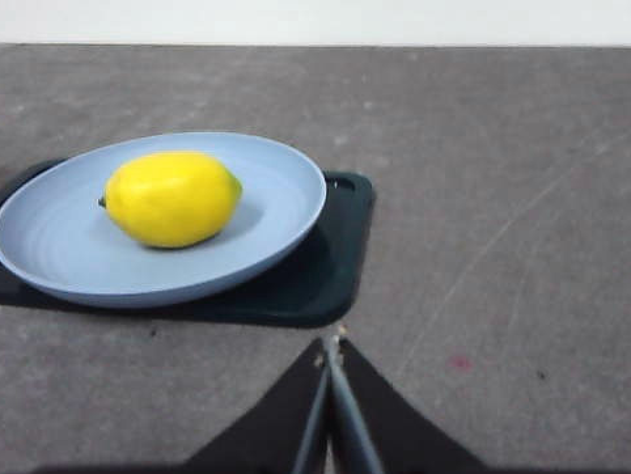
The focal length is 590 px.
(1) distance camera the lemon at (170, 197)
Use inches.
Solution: About 13.1 inches
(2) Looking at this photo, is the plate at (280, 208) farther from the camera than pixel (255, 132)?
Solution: No
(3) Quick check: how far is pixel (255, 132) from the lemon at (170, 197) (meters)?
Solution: About 0.209 meters
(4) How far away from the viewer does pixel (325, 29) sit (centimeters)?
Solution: About 73.1 centimeters
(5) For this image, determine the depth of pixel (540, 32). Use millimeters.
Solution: About 694 millimeters
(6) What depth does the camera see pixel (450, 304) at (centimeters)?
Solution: About 32.4 centimeters
